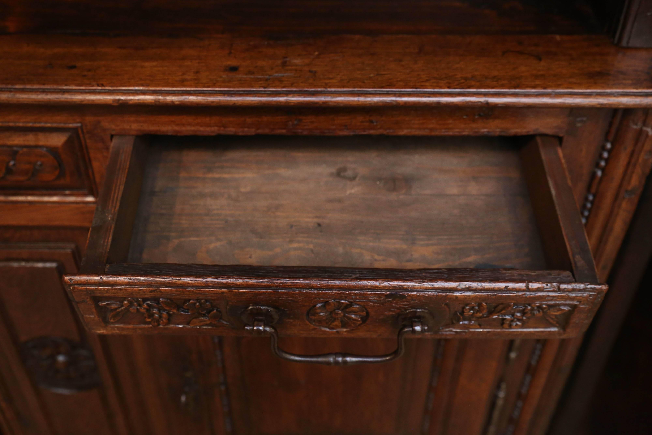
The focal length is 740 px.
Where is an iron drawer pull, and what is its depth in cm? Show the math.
Location: (337, 356)
Endpoints: (244, 327), (424, 331)
Size in the image = sqrt((424 - 244)^2 + (331 - 327)^2) = 180 px
Real size: about 16.1 cm
Depth = focal length * real size / size in the image = 740 * 16.1 / 180 = 66.2 cm
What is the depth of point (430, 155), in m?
0.786
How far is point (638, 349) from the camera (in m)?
0.917
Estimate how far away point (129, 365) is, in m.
0.933
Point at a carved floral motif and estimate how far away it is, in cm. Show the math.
Location: (164, 310)
Endpoints: (99, 304), (220, 314)
Size in the image = sqrt((220 - 99)^2 + (314 - 304)^2) = 121 px
Real size: about 10.6 cm
Depth = focal length * real size / size in the image = 740 * 10.6 / 121 = 64.8 cm
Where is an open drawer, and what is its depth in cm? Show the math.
Location: (338, 238)
Endpoints: (92, 238), (585, 242)
Size in the image = sqrt((585 - 92)^2 + (242 - 238)^2) = 493 px
Real size: about 46.1 cm
Depth = focal length * real size / size in the image = 740 * 46.1 / 493 = 69.2 cm
